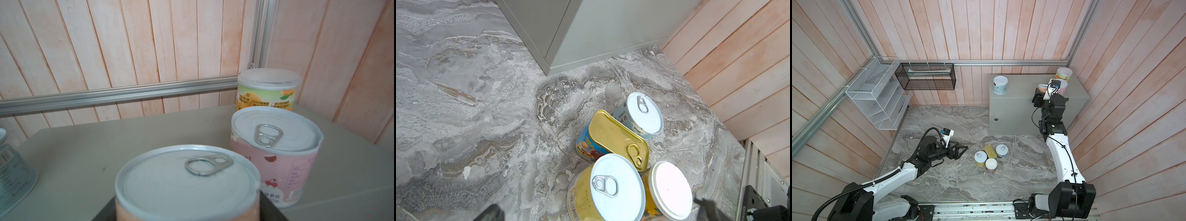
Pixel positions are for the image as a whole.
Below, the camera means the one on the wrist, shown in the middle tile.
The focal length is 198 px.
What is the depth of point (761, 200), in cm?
46.7
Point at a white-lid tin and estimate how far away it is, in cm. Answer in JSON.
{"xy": [670, 192], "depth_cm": 24.3}
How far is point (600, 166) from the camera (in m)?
0.23
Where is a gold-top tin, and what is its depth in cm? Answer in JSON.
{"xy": [615, 138], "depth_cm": 28.1}
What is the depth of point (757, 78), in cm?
59.7
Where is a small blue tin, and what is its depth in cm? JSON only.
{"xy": [643, 113], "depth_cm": 32.4}
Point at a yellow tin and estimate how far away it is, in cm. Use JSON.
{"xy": [606, 192], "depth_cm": 21.4}
